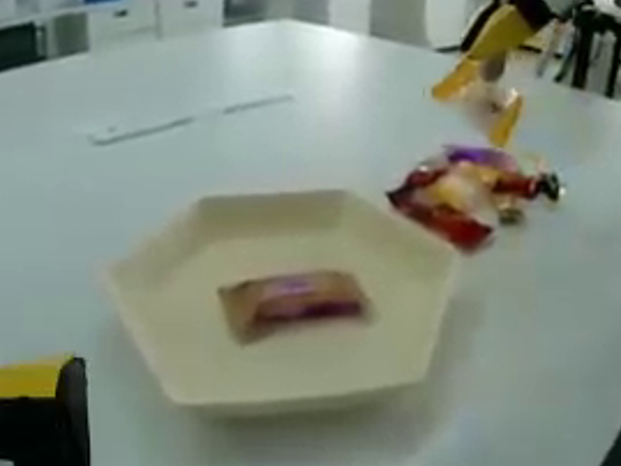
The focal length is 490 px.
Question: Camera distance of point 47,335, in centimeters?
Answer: Looks like 28.5 centimeters.

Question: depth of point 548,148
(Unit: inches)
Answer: That's 21.1 inches.

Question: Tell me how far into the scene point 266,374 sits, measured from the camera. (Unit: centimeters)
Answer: Approximately 26.3 centimeters.

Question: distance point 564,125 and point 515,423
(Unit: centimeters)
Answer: ~51.5 centimeters

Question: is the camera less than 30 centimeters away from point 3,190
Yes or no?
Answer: no

